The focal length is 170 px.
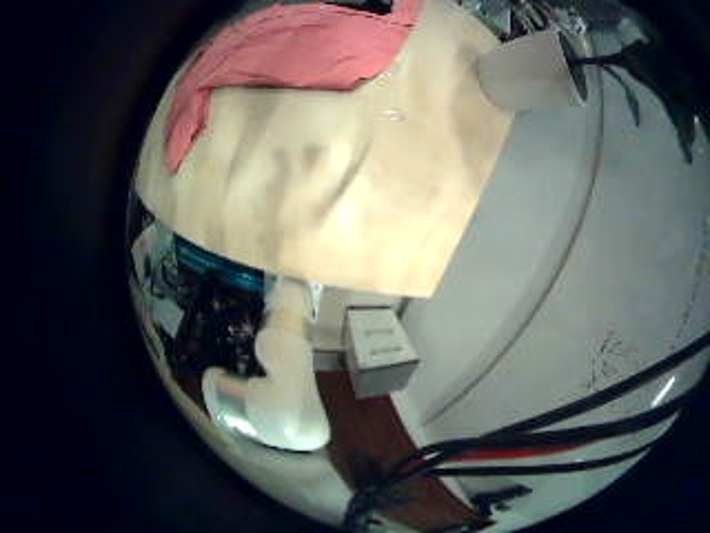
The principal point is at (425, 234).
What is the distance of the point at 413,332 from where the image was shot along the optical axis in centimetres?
114.6

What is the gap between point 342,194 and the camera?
265mm

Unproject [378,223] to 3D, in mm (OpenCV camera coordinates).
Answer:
(-93, -22, 314)

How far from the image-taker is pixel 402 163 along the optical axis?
0.294 m

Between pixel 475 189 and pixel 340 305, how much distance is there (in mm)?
1212

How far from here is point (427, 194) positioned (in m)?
0.341

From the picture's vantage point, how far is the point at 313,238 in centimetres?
26.5

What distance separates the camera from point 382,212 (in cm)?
31.1

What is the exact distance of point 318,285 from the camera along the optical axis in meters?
0.324

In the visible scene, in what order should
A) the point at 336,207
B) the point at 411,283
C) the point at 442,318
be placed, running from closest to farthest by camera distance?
the point at 336,207
the point at 411,283
the point at 442,318

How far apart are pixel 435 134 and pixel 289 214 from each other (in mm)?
309

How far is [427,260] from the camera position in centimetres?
40.5

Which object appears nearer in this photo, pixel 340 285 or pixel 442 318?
pixel 340 285

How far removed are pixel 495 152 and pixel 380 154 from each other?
295 millimetres

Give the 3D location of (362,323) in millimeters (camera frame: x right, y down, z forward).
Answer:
(-439, 612, 1025)

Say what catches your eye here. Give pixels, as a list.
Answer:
- shirt (278, 67)

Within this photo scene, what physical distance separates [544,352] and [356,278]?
2.487ft

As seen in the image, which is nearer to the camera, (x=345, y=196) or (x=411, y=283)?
(x=345, y=196)
